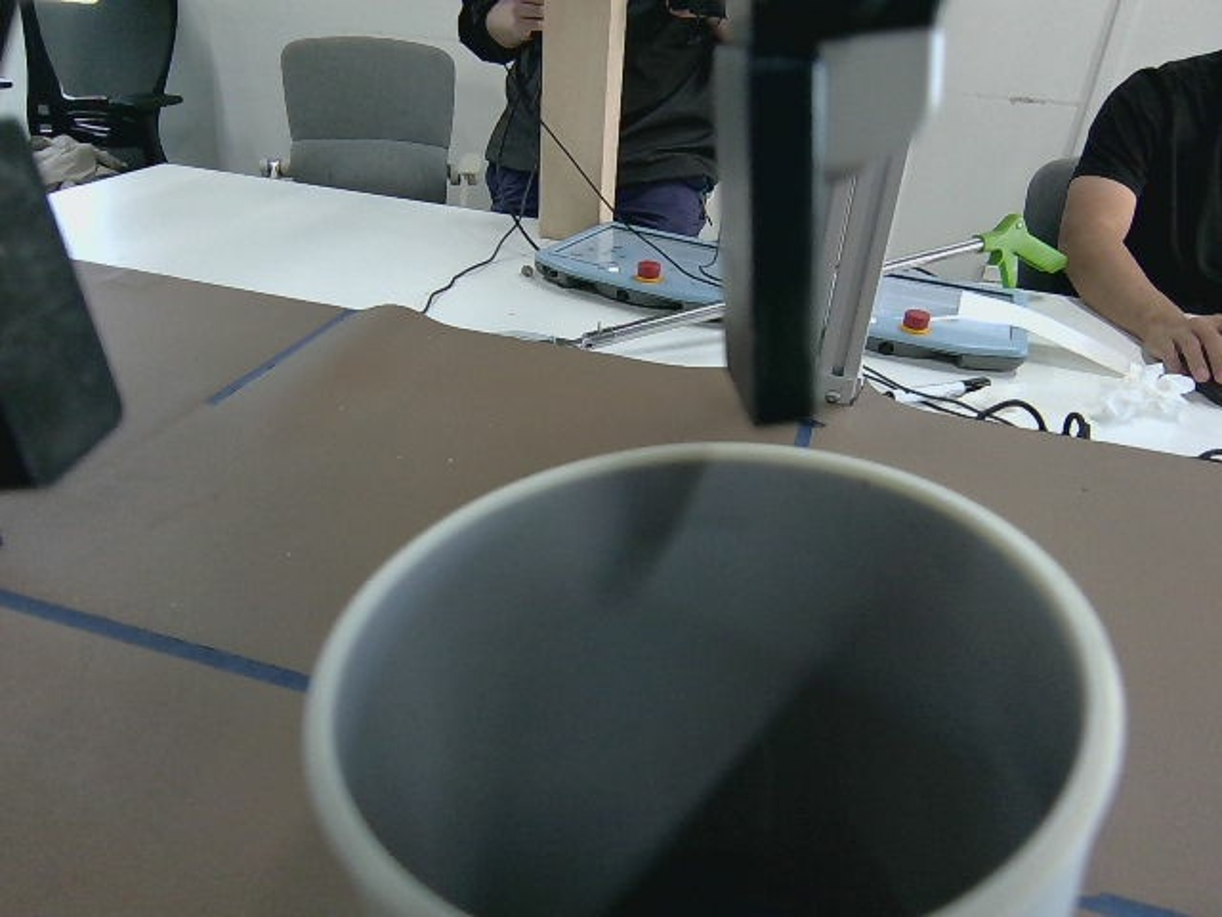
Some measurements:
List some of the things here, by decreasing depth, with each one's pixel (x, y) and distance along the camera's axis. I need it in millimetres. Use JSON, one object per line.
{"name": "gray office chair", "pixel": [1047, 188], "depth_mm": 1433}
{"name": "crumpled white tissue", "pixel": [1146, 390], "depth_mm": 925}
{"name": "white cup", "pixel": [703, 681], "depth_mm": 135}

